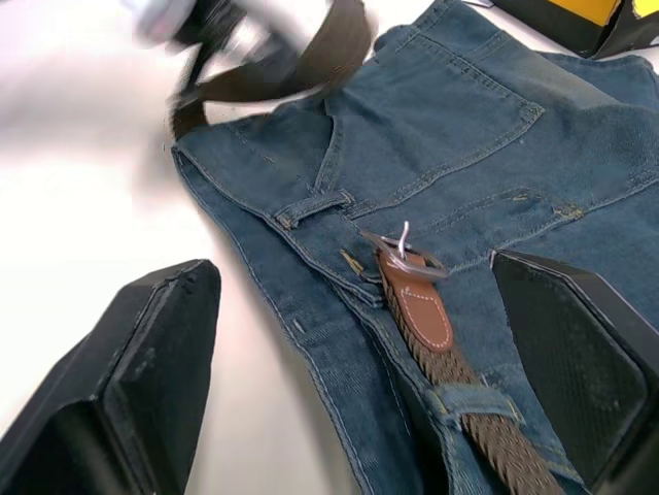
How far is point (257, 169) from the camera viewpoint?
0.253 meters

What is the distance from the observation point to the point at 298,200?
23.1cm

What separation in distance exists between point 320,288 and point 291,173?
9.4 cm

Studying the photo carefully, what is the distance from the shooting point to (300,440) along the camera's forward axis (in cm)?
14.7

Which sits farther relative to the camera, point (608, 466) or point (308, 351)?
point (308, 351)

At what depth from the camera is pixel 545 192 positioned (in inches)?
9.61

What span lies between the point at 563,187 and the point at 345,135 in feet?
0.474

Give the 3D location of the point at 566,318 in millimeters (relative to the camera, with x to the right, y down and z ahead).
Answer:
(43, 13, 71)

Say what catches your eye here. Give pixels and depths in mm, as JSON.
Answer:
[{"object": "belt", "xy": [432, 347], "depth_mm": 149}, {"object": "buckle", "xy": [410, 260], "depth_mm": 187}]

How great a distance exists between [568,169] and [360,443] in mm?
220

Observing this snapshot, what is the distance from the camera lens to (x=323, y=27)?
0.210 meters

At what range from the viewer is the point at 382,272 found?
7.17 inches

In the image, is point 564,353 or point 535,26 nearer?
point 564,353

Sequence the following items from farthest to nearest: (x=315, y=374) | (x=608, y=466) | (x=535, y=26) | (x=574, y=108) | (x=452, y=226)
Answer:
(x=535, y=26), (x=574, y=108), (x=452, y=226), (x=315, y=374), (x=608, y=466)

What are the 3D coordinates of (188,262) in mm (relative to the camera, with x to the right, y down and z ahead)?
(-31, 4, 90)

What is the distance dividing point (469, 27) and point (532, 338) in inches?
15.72

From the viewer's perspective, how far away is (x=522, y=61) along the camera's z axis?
13.97 inches

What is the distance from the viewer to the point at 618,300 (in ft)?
0.218
